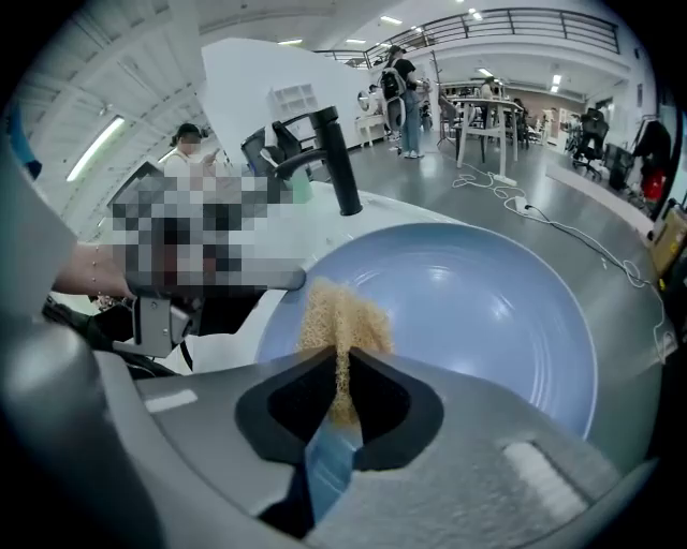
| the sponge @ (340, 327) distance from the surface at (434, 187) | 1.628 meters |
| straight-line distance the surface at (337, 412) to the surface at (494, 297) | 0.152 meters |
